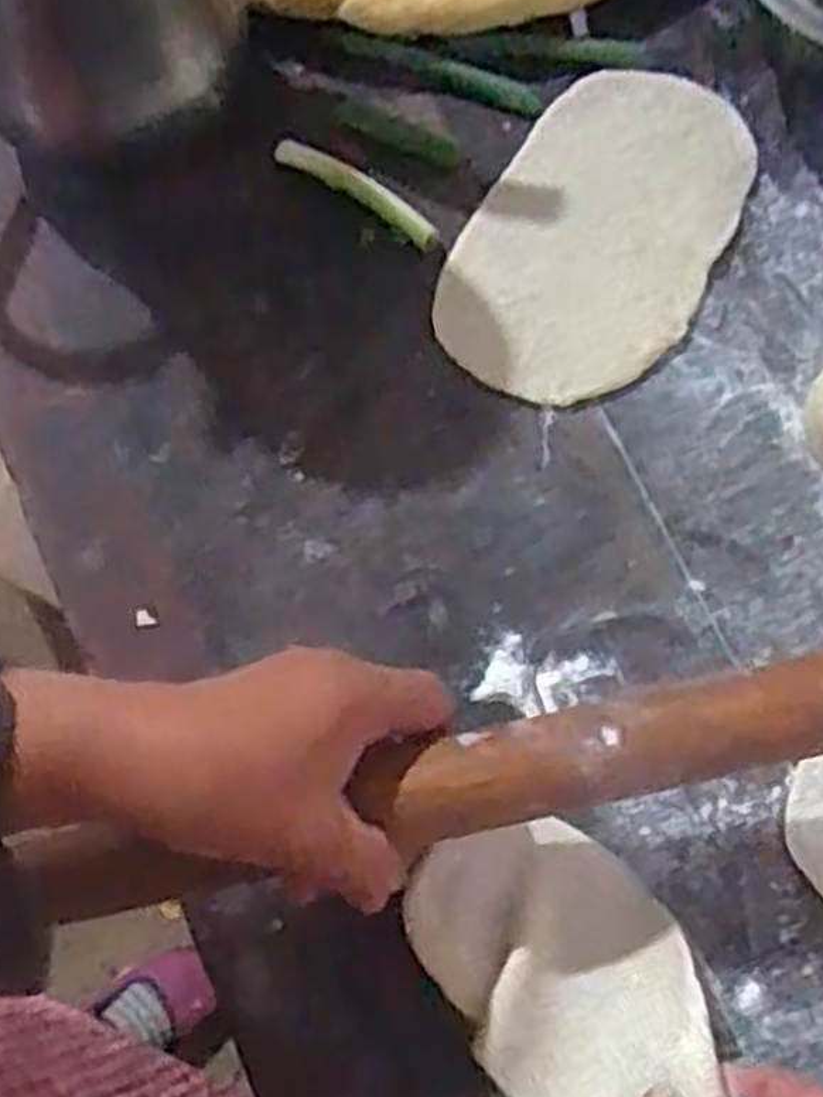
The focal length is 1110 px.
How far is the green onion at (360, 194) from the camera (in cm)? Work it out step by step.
Edges: (279, 142), (441, 242)
Actual size ~ 7.9 cm
Apparent size = sqrt((441 - 279)**2 + (242 - 142)**2) = 190 px
Depth = focal length * actual size / apparent size = 1110 * 7.9 / 190 = 46.2 cm
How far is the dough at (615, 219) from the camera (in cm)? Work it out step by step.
Edges: (685, 79), (510, 398)
Actual size ~ 15.0 cm
Apparent size = sqrt((685 - 510)**2 + (398 - 79)**2) = 364 px
Depth = focal length * actual size / apparent size = 1110 * 15.0 / 364 = 45.7 cm
